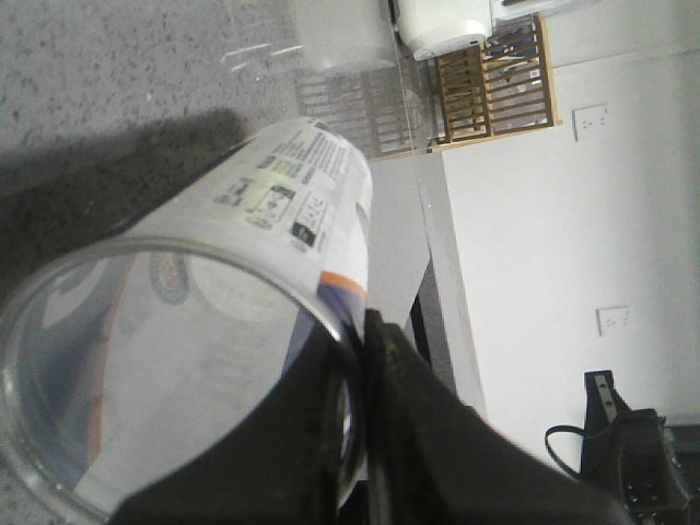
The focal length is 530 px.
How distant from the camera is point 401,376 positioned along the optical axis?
9.4cm

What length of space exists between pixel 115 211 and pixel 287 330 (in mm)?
75

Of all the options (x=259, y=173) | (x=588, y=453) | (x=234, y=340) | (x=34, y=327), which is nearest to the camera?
(x=34, y=327)

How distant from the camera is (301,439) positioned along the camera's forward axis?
7.4 cm

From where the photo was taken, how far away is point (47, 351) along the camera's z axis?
0.14m

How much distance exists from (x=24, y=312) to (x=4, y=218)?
0.140ft

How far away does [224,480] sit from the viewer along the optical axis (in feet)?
0.21

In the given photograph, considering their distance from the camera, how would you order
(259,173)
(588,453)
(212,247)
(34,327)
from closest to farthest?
1. (212,247)
2. (34,327)
3. (259,173)
4. (588,453)

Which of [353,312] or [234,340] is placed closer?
[353,312]

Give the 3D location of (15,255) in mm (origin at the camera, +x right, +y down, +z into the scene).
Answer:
(-94, 5, 152)

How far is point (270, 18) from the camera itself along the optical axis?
0.35 meters

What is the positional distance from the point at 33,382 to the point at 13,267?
0.04 m

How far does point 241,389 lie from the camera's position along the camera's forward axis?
164 millimetres

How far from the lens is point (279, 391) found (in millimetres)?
90

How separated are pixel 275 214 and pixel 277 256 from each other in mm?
18

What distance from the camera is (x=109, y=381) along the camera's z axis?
156 mm

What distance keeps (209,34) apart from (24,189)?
5.80 inches

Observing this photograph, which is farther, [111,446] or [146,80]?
[146,80]

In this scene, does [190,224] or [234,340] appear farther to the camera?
[234,340]

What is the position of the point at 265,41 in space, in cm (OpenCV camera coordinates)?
(-5.4, -12.5, 34.1)

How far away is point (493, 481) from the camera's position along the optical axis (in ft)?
0.21

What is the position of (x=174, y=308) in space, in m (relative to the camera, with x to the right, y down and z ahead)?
(-0.059, 0.024, 0.180)

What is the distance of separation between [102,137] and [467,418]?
16.4 centimetres
